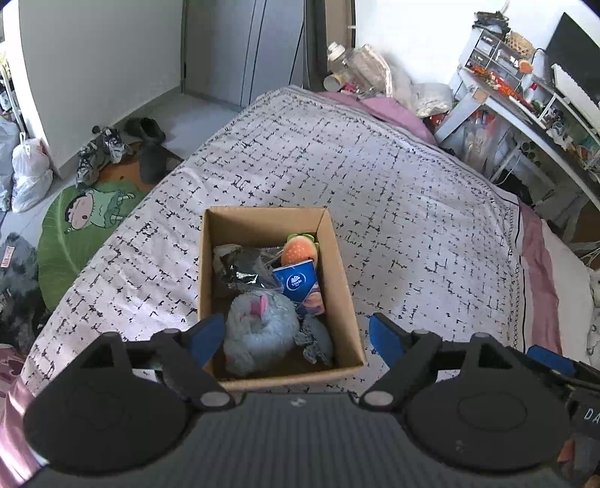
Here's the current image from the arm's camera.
Please determine how far apart the spot at (115, 418) and the fluffy grey plush @ (259, 330) are.
243 millimeters

Is it the spot at (69, 155) or the cardboard box @ (345, 293) that's closer to the camera?
The cardboard box @ (345, 293)

What's the distance between the cardboard box @ (345, 293) and the spot at (69, 155)?
1399 millimeters

